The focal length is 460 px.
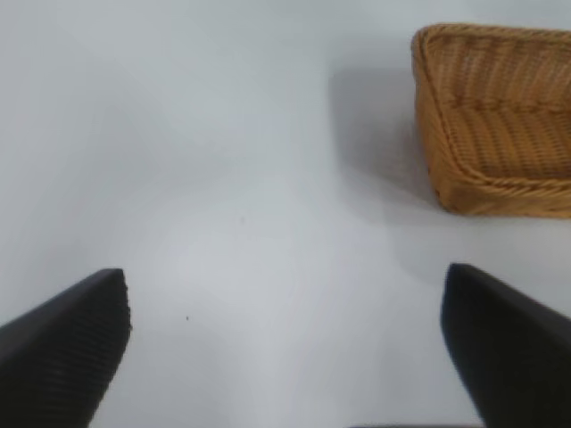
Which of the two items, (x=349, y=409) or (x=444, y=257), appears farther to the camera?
(x=444, y=257)

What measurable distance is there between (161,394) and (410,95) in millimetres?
392

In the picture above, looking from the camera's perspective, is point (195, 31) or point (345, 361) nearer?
point (345, 361)

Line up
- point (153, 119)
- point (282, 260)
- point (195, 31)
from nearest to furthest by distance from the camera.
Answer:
point (282, 260)
point (153, 119)
point (195, 31)

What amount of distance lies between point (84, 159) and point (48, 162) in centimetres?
3.1

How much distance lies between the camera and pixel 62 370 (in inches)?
3.61

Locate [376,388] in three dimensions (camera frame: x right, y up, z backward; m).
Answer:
(0.064, -0.141, -0.350)

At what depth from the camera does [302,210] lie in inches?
16.85

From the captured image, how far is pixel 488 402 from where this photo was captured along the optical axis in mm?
103

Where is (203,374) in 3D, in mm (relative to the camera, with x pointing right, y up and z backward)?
(-65, -128, -343)

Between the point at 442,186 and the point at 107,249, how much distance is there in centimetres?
29.1

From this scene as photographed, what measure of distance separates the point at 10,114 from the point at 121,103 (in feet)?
0.34

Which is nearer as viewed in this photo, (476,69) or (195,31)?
(476,69)

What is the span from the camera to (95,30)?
0.53 m

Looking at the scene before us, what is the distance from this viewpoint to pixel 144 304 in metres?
0.37

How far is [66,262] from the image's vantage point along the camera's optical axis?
0.38m

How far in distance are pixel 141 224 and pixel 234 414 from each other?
0.578 ft

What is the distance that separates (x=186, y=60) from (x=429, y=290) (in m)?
0.35

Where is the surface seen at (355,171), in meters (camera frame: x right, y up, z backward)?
(0.064, 0.030, -0.458)

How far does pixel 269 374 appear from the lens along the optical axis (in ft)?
1.14

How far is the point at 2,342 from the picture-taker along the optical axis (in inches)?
3.23

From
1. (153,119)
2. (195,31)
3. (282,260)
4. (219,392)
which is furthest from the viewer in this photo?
(195,31)

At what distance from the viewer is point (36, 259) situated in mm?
379
